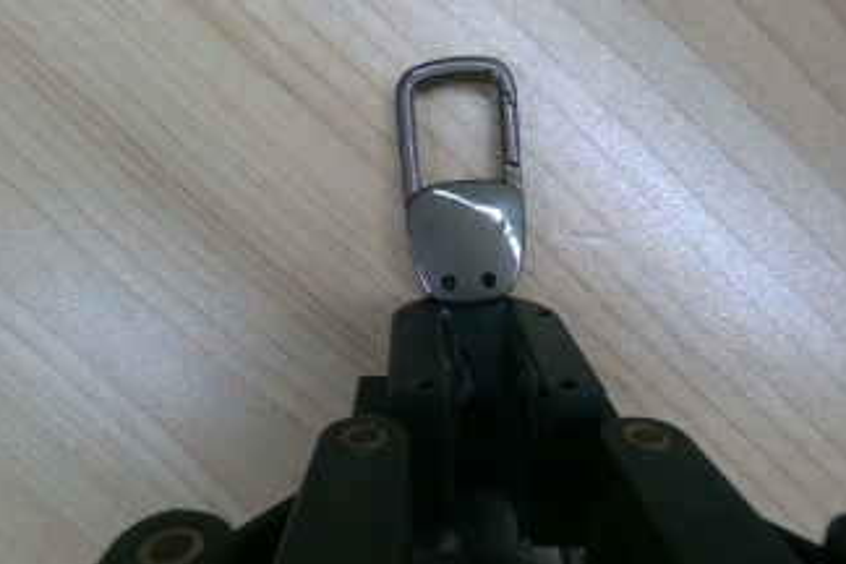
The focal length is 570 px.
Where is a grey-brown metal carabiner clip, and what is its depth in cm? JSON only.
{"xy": [463, 212], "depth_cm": 8.2}
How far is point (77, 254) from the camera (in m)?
0.110
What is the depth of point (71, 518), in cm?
11.7
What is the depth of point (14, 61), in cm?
10.6
